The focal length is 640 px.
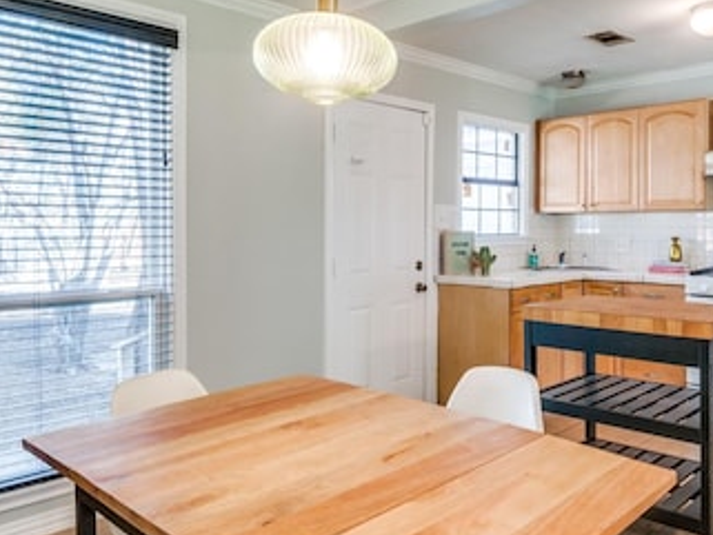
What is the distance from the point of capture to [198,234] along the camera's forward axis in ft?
10.5

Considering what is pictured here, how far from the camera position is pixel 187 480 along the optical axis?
1358 mm

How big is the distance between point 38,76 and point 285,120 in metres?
1.17

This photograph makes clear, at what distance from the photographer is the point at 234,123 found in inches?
130

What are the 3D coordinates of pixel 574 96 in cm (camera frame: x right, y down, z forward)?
(186, -145, 522)

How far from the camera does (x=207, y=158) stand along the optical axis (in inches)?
126

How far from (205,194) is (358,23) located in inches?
68.8

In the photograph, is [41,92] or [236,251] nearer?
[41,92]

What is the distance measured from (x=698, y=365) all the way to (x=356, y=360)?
213 centimetres

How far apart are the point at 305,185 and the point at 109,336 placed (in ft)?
4.18

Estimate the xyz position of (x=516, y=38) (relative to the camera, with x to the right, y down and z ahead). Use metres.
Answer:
(1.01, -1.43, 3.91)

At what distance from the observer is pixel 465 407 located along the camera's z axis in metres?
2.02

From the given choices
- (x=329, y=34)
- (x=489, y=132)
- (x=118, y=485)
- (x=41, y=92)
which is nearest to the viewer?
(x=118, y=485)

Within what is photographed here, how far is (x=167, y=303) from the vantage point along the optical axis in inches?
123

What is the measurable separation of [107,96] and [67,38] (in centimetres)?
27

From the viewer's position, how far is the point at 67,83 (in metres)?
2.84

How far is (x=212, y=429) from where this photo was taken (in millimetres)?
1685

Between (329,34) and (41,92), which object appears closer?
(329,34)

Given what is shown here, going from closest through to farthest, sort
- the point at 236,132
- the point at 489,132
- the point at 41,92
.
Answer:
the point at 41,92 < the point at 236,132 < the point at 489,132

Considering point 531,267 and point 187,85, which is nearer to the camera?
point 187,85

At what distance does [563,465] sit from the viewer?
1339mm

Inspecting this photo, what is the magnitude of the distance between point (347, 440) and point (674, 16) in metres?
3.14

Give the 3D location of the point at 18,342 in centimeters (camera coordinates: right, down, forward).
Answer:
(-136, 31, 276)
